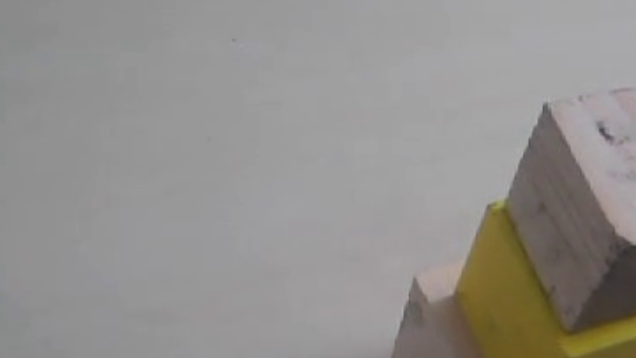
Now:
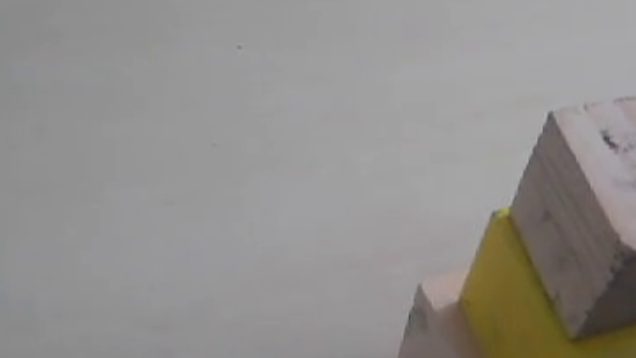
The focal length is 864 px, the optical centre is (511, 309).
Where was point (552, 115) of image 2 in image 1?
[547, 106]
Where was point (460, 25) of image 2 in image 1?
[456, 18]
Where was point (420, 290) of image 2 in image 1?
[415, 283]
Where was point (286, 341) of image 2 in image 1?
[281, 335]
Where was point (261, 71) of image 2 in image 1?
[256, 64]
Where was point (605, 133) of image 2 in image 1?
[600, 124]
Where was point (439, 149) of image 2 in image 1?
[435, 142]
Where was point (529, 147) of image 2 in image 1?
[525, 140]
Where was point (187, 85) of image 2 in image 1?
[181, 78]
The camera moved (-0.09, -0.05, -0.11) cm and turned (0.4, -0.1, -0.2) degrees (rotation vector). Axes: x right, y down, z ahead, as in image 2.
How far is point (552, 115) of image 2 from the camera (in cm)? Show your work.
Same point in image 1: (547, 106)
Lens distortion: small
With the camera's turn undone = (547, 106) rotated by (-0.4, 0.1, 0.2) degrees = (549, 112)
Shift in x = 549 - 552 = -3 px, too small to triangulate
Estimated depth ≈ 24.1 cm
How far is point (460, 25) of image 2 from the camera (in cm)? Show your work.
Same point in image 1: (456, 18)
Lens distortion: small
With the camera's turn undone = (456, 18) rotated by (-0.4, 0.1, 0.2) degrees = (459, 25)
Shift in x = 459 - 460 = -1 px, too small to triangulate
Estimated depth ≈ 53.7 cm
